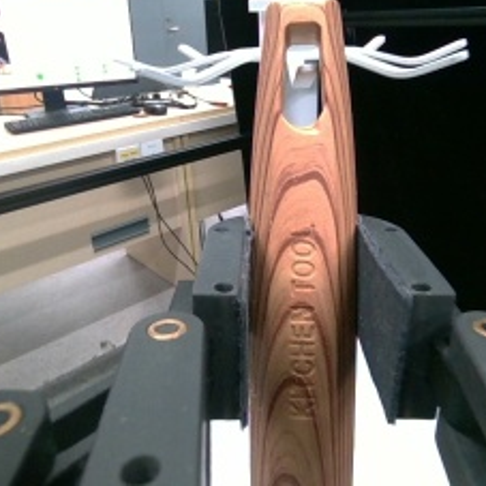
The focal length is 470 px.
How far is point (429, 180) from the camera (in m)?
1.045
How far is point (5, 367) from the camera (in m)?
1.535
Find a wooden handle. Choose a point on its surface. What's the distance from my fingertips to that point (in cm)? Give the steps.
Where the fingertips would meet: pixel (292, 260), depth ~ 11.4 cm
Wooden handle: pixel (305, 174), depth ~ 9.3 cm
Forward = object depth - fingertip depth = 9.3 - 11.4 = -2.1 cm
Right of the fingertips ~ 0.1 cm
Down from the fingertips ~ -1.8 cm
Distance = sqrt(forward**2 + right**2 + down**2) = sqrt((-2.1)**2 + 0.1**2 + (-1.8)**2) = 2.8 cm
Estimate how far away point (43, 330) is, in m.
1.711
